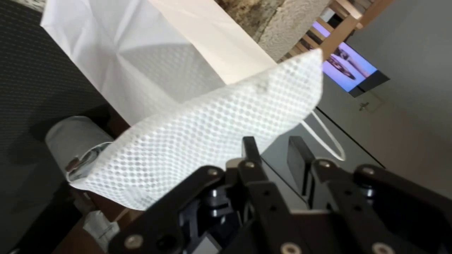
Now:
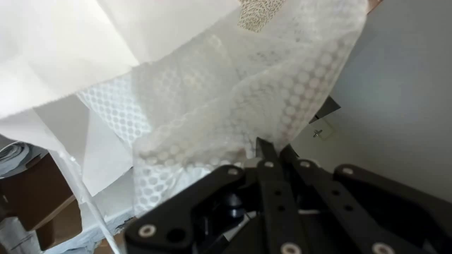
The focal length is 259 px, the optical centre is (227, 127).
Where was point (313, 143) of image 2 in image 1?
[360, 118]
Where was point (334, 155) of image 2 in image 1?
[384, 127]
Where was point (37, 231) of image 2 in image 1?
[118, 222]
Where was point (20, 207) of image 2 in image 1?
[100, 203]
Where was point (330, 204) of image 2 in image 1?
on the gripper
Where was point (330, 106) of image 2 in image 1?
[377, 78]
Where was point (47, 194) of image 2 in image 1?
hidden
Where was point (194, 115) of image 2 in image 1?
moved
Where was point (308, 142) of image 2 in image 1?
[354, 117]
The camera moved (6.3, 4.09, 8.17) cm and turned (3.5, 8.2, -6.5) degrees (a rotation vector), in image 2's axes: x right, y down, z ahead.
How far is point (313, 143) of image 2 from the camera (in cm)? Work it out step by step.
In image 1: (360, 118)
Lens distortion: small
Corrected for the turn = (360, 118) rotated by (-3.5, -8.2, 6.5) degrees = (316, 146)
Shift in x = 316 - 313 = 3 px, too small to triangulate
Estimated depth: about 371.0 cm
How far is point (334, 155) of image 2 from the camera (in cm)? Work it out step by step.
In image 1: (384, 127)
Lens distortion: small
Corrected for the turn = (384, 127) rotated by (-3.5, -8.2, 6.5) degrees = (336, 157)
Shift in x = 336 - 334 = 2 px, too small to triangulate
Estimated depth: about 359.1 cm
